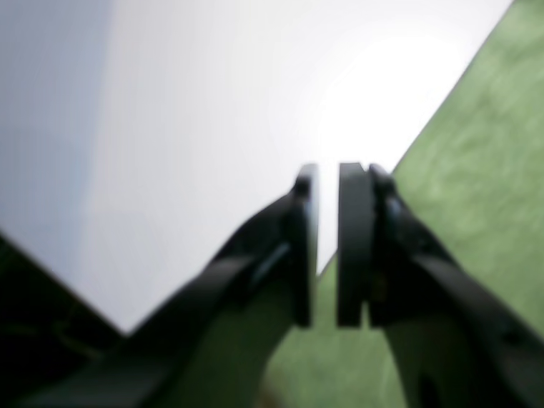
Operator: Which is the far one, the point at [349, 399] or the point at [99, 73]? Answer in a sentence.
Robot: Looking at the point at [349, 399] and the point at [99, 73], the one further back is the point at [99, 73].
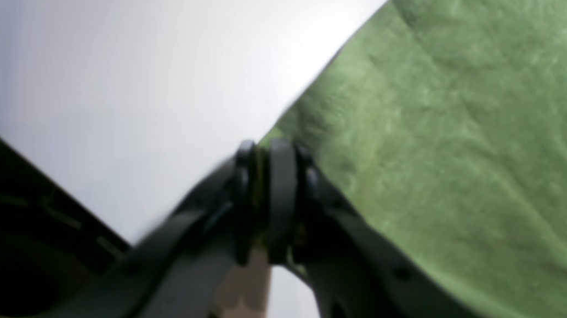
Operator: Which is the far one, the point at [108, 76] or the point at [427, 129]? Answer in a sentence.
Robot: Looking at the point at [108, 76] and the point at [427, 129], the one further back is the point at [427, 129].
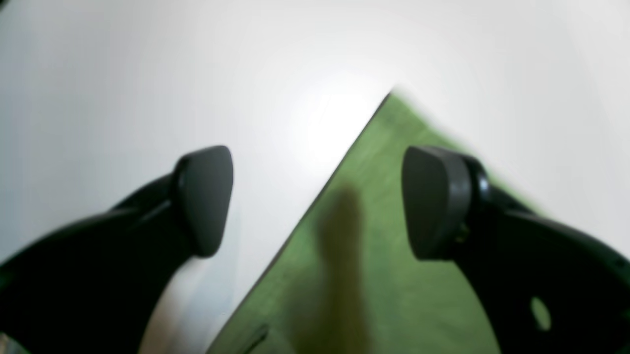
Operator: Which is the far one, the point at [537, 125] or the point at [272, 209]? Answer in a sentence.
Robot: Looking at the point at [537, 125] and the point at [272, 209], the one further back is the point at [537, 125].
